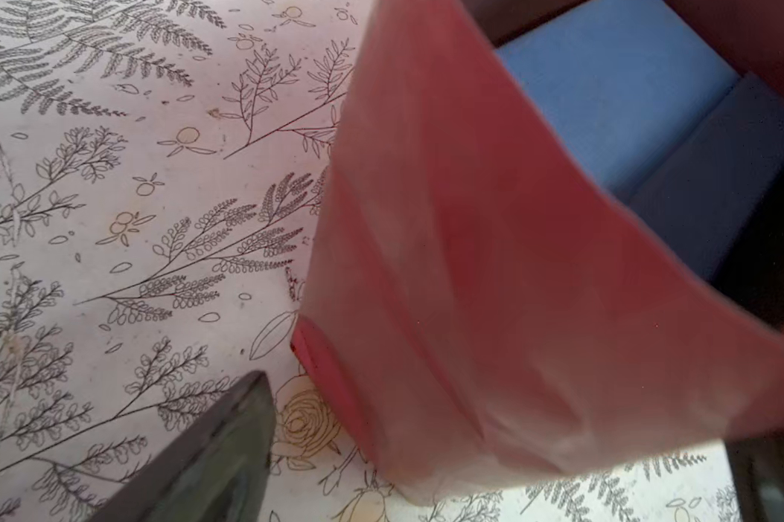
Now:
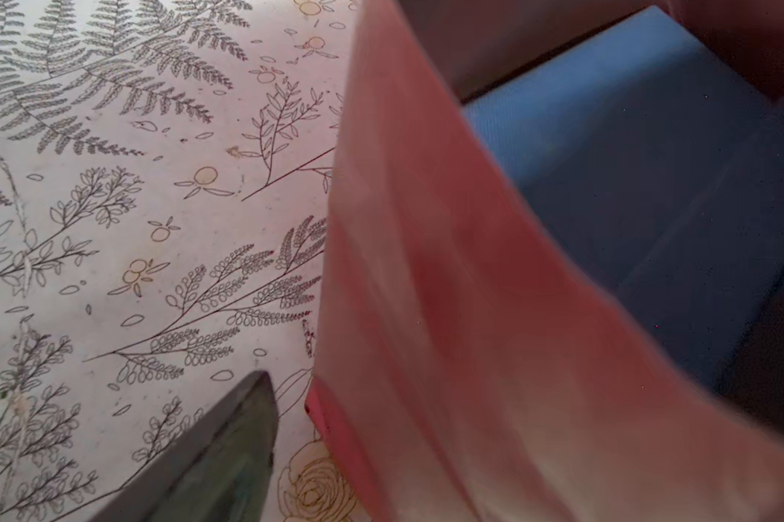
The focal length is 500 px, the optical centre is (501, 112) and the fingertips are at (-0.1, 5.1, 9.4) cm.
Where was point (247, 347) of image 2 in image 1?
[233, 292]
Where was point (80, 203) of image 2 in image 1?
[66, 160]
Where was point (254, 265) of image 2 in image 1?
[237, 217]
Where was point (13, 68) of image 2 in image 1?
out of view
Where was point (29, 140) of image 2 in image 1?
[12, 101]
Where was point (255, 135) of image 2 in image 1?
[235, 98]
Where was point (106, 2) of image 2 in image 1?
out of view
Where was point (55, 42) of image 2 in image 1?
[34, 9]
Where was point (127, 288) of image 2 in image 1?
[115, 238]
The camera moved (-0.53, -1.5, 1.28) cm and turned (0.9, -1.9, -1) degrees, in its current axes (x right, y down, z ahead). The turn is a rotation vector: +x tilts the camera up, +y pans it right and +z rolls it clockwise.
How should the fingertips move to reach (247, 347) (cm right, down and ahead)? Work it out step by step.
Match in image 1: (233, 292)
Lens distortion: small
Corrected for the turn = (233, 292) rotated by (-0.9, 1.9, 1) degrees = (249, 293)
Disparity in y = 293 − 347 = -54 px
Pixels from centre = 293 − 112 = 181 px
Depth = (focal length × move down − pixels from centre × move ahead) / disparity = (500 × (-1.5) − 181 × 1.28) / (-54) = (-750 − 231.68) / (-54) = -981.68 / (-54) = 18.2 cm
Right of the camera ≈ -9.2 cm
Down from the camera ≈ 8.0 cm
Offset = (right, down, depth) − fingertips = (-9.2, 8.0, 18.2) − (-0.1, 5.1, 9.4) = (-9.1, 2.9, 8.8) cm
Between the fingers? no
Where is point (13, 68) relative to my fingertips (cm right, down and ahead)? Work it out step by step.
Match in image 1: out of view, so can't triangulate
Estimated depth ≈ 21.3 cm
Right of the camera = (x − centre x) × depth / focal length = (13 − 501) × 21.3 / 500 = -20.8 cm
Down from the camera = (y − centre y) × depth / focal length = (68 − 112) × 21.3 / 500 = -1.9 cm
Offset = (right, down, depth) − fingertips = (-20.8, -1.9, 21.3) − (-0.1, 5.1, 9.4) = (-20.7, -7.0, 11.9) cm
Between the fingers? no
